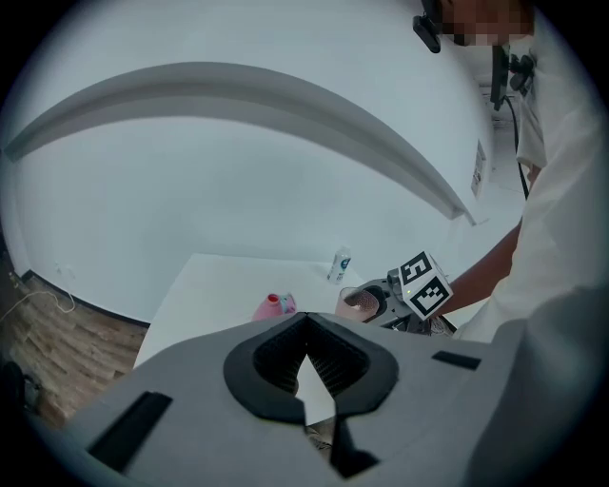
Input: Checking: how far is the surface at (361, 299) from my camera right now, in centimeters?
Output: 27.9 centimeters
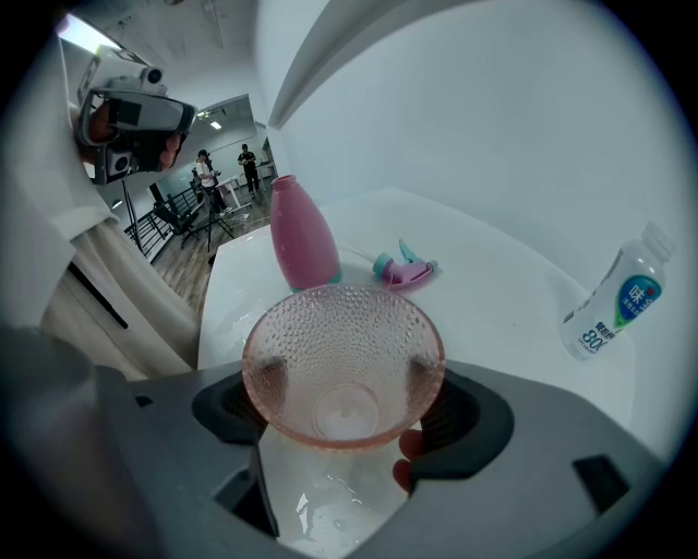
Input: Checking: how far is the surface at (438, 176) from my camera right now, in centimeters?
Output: 41.0 centimeters
